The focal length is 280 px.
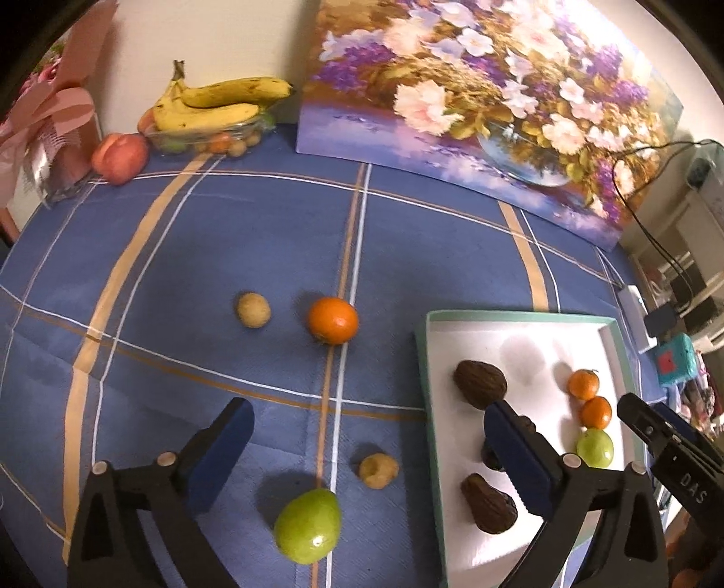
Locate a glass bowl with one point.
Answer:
[203, 136]

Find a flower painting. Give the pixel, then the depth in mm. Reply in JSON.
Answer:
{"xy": [488, 99], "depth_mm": 238}

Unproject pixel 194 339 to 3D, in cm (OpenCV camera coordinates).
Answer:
(-13.2, 1.7, 18.5)

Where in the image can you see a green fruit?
[595,448]

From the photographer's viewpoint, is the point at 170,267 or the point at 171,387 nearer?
the point at 171,387

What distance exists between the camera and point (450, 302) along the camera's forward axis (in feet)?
0.796

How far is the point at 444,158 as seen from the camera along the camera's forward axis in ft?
1.025

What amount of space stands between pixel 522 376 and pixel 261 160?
382 millimetres

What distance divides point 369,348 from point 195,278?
161 millimetres

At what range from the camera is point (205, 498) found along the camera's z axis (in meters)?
0.061

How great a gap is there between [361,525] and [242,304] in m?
0.178

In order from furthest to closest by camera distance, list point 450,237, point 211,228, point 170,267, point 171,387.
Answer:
point 450,237
point 211,228
point 170,267
point 171,387

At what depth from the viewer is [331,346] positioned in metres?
0.207

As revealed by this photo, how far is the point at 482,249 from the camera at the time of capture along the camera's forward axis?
0.283 m

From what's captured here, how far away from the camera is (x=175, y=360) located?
0.573 ft

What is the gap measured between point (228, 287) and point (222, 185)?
147 millimetres

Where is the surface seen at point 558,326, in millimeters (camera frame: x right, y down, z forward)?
(209, 9, 250)

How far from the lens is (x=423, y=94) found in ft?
0.811

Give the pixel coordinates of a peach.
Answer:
(119,158)

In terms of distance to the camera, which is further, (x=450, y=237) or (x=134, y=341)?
(x=450, y=237)

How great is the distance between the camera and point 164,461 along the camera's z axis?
0.195ft
